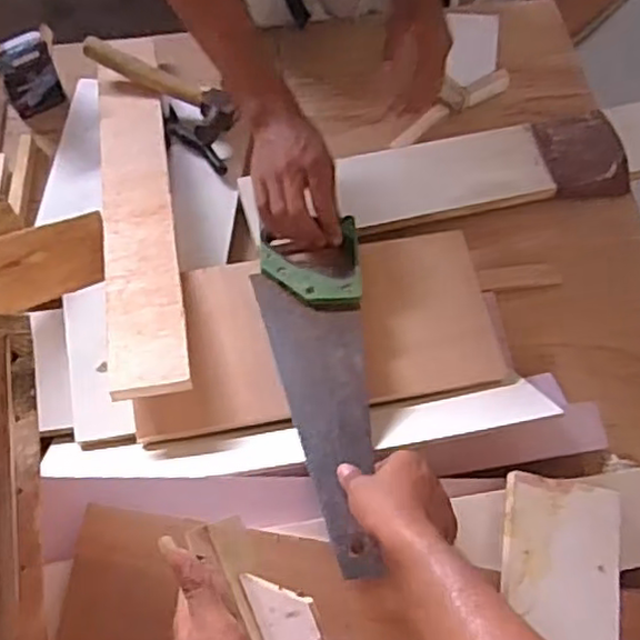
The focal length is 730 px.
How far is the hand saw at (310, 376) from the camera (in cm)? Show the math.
Edge pixels: (344, 216), (371, 579)
Physical size parallel to the image plane ≈ 36.0 cm
Size in pixels = √((371 - 344)² + (579 - 216)²) = 364 px
Distance from the camera = focal length · physical size / size in pixels = 730 · 36.0 / 364 = 72.2 cm
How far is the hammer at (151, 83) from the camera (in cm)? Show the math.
Edge pixels: (88, 37), (223, 135)
Physical size parallel to the image plane ≈ 21.5 cm
Size in pixels = √((223 - 88)² + (135 - 37)²) = 167 px
Distance from the camera = focal length · physical size / size in pixels = 730 · 21.5 / 167 = 94.0 cm
